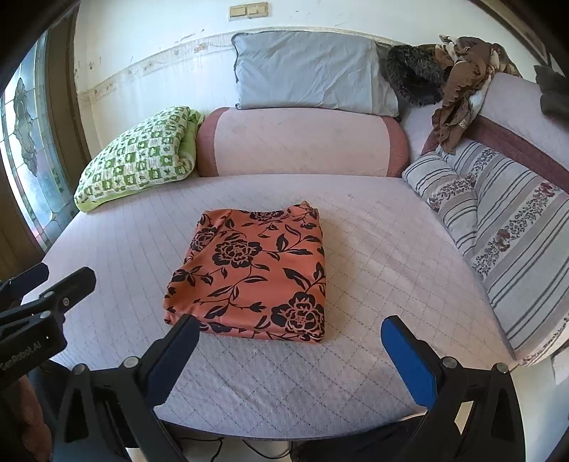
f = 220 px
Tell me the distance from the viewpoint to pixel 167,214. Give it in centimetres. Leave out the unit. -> 57.6
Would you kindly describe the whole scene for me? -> A pale quilted bed or sofa fills most of the view, with an orange cloth item with a black floral pattern lying in the middle. Cushions and pillows are arranged around the edges, along with some dark and brown fabric at the upper right. Black robot gripper parts reach in from the bottom and left, and a stained-glass style pane is visible on the left.
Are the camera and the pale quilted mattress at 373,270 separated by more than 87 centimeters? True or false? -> false
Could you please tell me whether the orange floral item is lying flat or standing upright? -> It is lying flat on the pale quilted surface.
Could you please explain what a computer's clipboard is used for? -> It temporarily holds text, images or files that you have copied or cut so you can paste them elsewhere.
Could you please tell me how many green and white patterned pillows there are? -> Just one.
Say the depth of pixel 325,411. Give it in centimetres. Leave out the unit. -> 23.0
